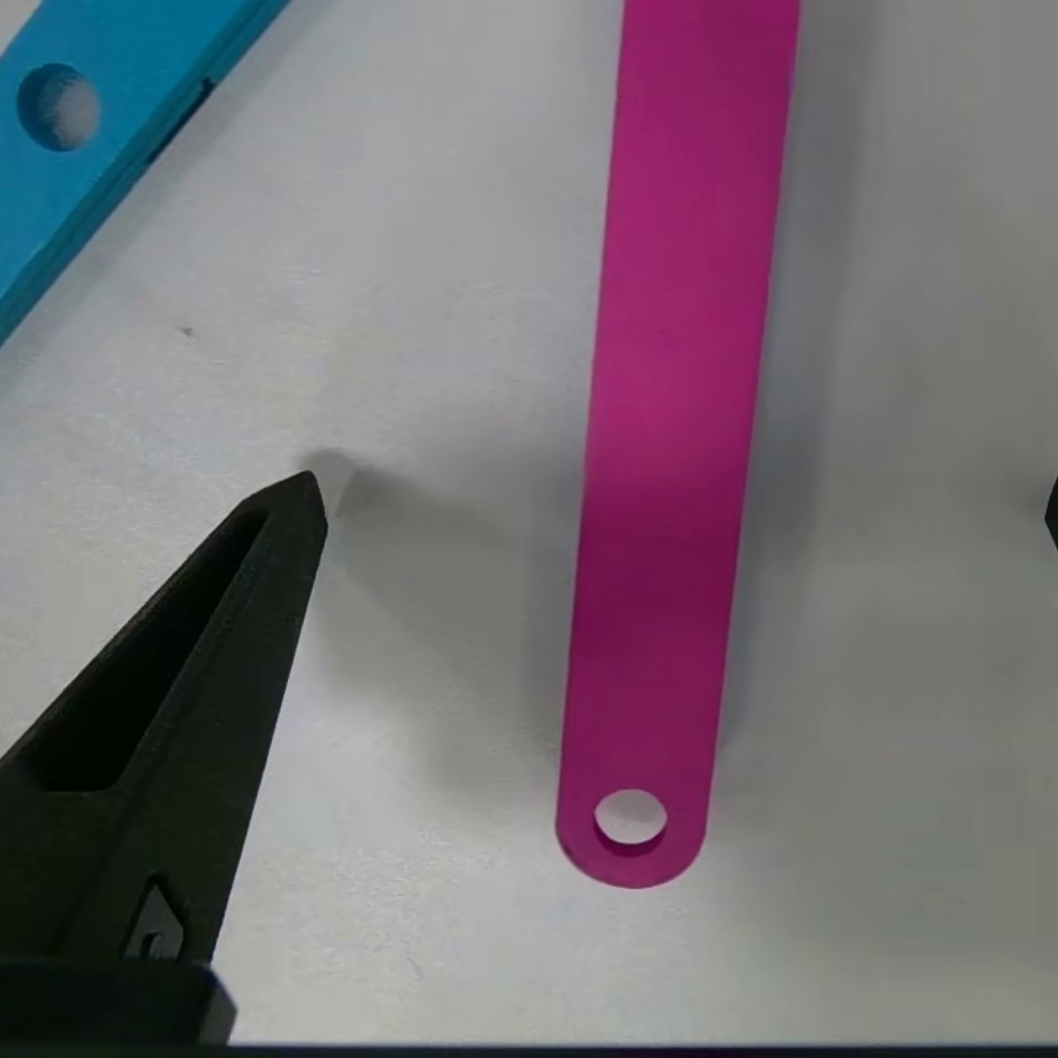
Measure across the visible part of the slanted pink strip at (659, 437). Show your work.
Real size ~ 2.0 cm
Endpoints: (587, 430), (750, 448)
Size in the image = sqrt((750 - 587)**2 + (448 - 430)**2) = 164 px
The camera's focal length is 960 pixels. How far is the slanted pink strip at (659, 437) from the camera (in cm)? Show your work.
Depth = focal length * real size / size in the image = 960 * 2.0 / 164 = 11.7 cm
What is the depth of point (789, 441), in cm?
13.2
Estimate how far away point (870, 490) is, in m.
0.13
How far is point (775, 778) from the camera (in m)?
0.14
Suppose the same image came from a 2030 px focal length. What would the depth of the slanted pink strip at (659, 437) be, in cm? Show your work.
Depth = focal length * real size / size in the image = 2030 * 2.0 / 164 = 24.8 cm
